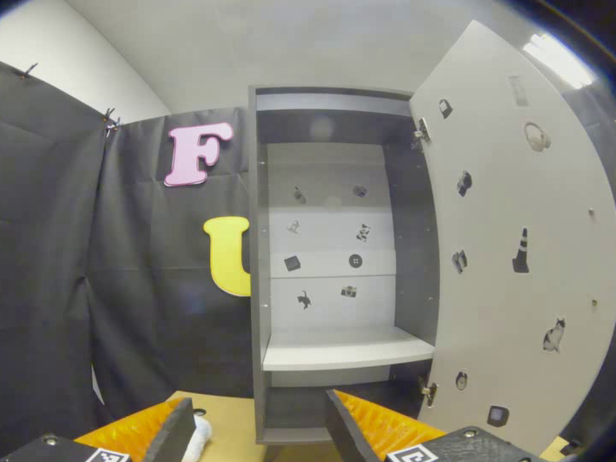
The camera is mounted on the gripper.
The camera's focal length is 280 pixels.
How far is the grey cabinet located at column 341, row 348 from me, looking through this camera (centimetres)?
54.3
i need the depth for the point at column 363, row 315
Answer in centimetres.
75.2
What's the z-distance of the point at column 149, row 203 from the camera (centimetres)?
94.0
the depth at the point at column 156, row 99 (centimetres)?
216.2
Distance of the point at column 222, row 282 from the lens (centimetres)?
88.6
How far into the scene is the point at column 271, row 216, counting from the camera (centimetres)?
79.6
Please report the distance between the lens and the point at column 361, row 265. Answer in centimetres.
78.0
What's the distance from my viewpoint to the point at column 122, row 417 (centimetres)?
67.0
